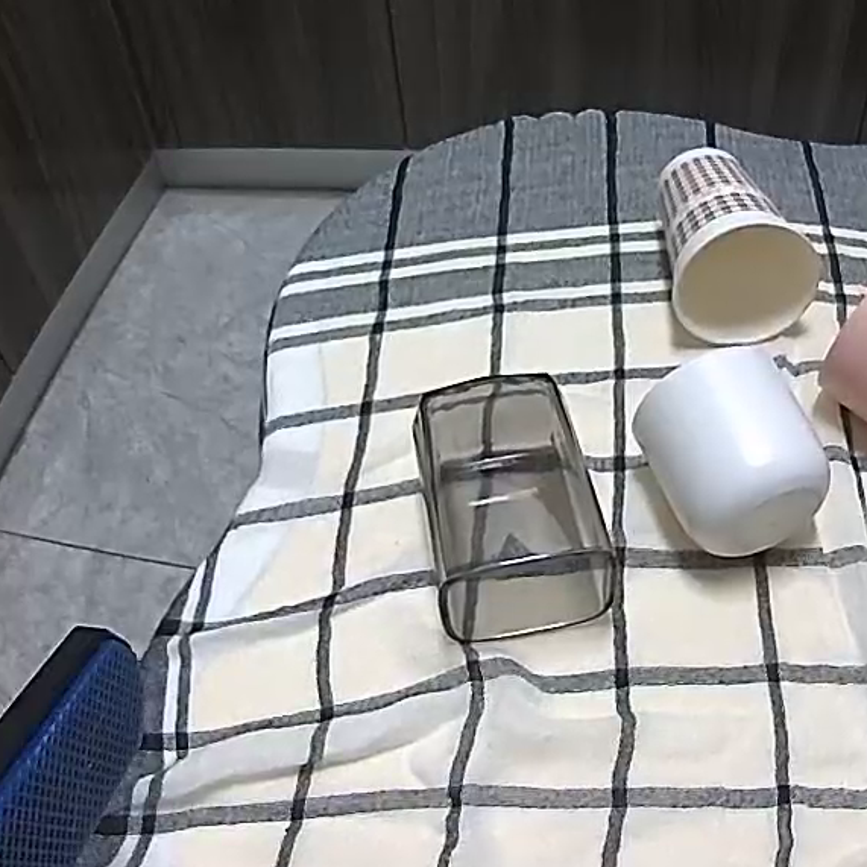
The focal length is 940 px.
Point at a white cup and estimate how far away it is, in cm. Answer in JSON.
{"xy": [731, 451], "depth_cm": 34.6}
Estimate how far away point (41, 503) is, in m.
0.982
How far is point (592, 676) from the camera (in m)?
0.346
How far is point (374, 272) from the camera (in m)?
0.501
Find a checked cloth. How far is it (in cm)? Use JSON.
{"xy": [538, 858], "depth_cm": 29.7}
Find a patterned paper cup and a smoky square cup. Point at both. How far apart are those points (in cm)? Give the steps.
Patterned paper cup: pixel (726, 271), depth ≈ 43.0 cm
Smoky square cup: pixel (512, 504), depth ≈ 39.6 cm
Gap in the image plane ≈ 14.4 cm
Depth gap = 43.0 − 39.6 = 3.4 cm
Total distance = √(gap in the image plane² + depth gap²) = √(14.4² + 3.4²) = 14.8 cm
